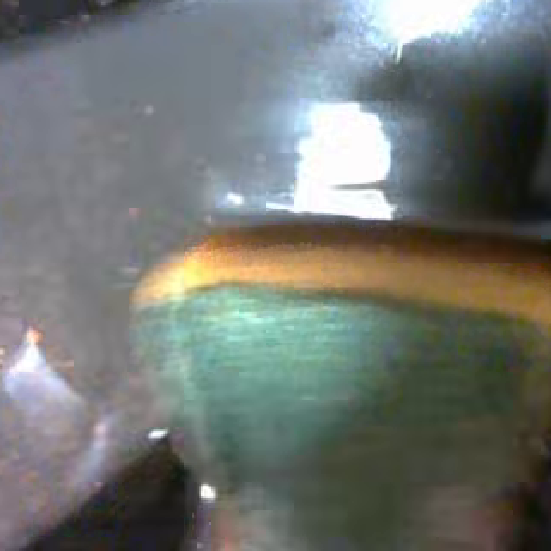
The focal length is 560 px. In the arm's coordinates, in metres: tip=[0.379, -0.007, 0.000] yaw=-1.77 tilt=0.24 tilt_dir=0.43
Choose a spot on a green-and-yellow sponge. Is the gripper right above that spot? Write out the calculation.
Green-and-yellow sponge: pixel (366, 361)
Going straight down, the gripper lands at: (342, 444)
Gap right in the picture ~ 0.006 m
Gap up in the picture ~ 0.026 m
Picture right, in the arm's axes = (cos(yaw), sin(yaw)) = (cos(-1.77), sin(-1.77)) = (-0.198, -0.980)
Picture up, in the arm's axes = (-sin(yaw), cos(yaw)) = (0.980, -0.198)
Move = gap right * picture right + gap up * picture up = 0.006 * (-0.198, -0.980) + 0.026 * (0.980, -0.198) = (0.024, -0.011) m
New position = tip + move = (0.379, -0.007) + (0.024, -0.011) = (0.403, -0.018) m
Distance to move = sqrt(0.024**2 + (-0.011)**2) = 0.026 m
Lined up (within 0.02 m)? 0.026 >= 0.02, so no
